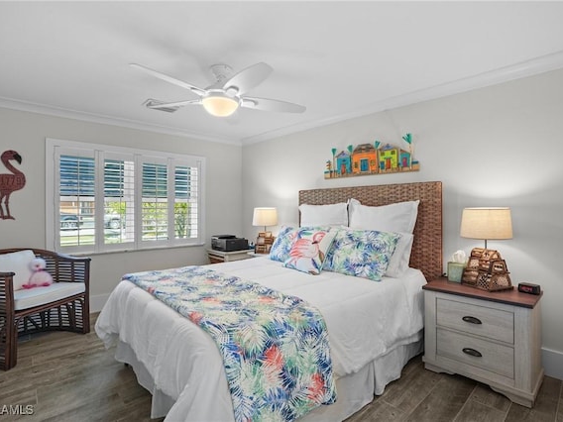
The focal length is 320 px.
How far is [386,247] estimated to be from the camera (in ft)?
8.83

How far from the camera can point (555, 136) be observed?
2.43 meters

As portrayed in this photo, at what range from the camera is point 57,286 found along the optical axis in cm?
316

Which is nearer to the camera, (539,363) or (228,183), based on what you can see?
(539,363)

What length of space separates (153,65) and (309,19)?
1.34 metres

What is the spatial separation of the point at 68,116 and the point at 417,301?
13.8ft

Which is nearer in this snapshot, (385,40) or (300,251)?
(385,40)

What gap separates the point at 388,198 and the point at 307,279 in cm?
135

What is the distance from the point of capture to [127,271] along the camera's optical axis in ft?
13.8

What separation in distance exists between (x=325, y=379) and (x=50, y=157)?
12.3 ft

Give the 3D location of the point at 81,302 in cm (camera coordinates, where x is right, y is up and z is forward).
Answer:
(-208, -95, 334)

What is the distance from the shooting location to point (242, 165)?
17.6 feet

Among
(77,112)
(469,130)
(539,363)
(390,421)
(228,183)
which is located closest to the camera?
(390,421)

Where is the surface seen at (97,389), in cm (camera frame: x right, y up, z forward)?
(-132, -129, 231)

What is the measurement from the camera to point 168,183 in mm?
4505

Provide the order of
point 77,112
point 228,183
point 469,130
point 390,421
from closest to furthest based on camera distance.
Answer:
point 390,421, point 469,130, point 77,112, point 228,183

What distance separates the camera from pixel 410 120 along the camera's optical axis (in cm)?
323

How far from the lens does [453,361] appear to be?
95.5 inches

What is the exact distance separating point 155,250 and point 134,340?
8.05 feet

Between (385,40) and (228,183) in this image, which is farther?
(228,183)

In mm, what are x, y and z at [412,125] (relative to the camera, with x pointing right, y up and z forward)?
(1320, 862, 3216)

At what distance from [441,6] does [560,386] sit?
2726 mm

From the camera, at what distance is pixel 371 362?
2.18 metres
